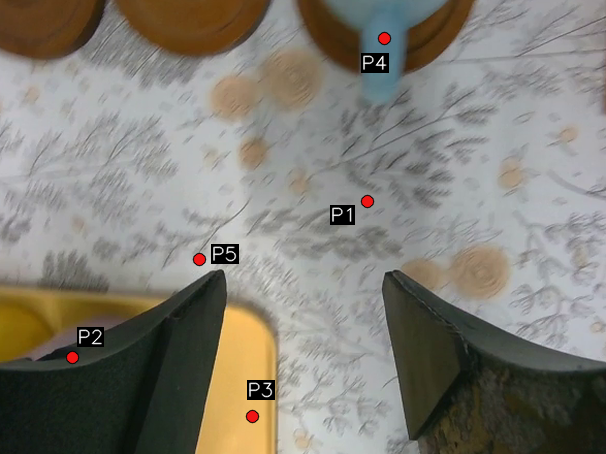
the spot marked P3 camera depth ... 31 cm
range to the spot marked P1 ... 27 cm
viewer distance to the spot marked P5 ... 30 cm
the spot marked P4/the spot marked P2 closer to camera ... the spot marked P2
